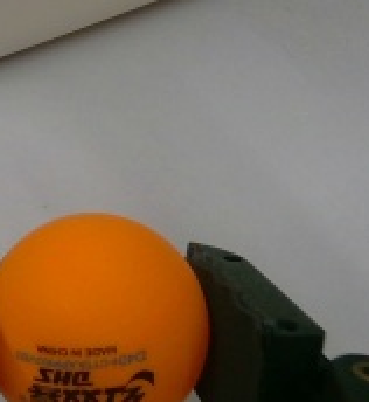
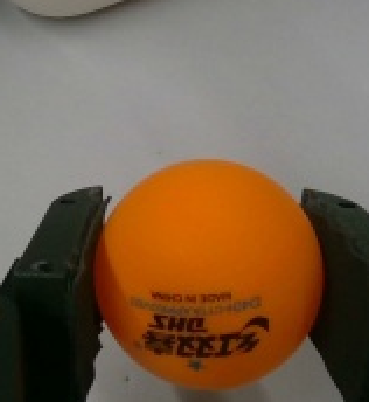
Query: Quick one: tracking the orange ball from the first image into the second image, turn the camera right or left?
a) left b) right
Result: b
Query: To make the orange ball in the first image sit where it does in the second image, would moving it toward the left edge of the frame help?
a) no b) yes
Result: a
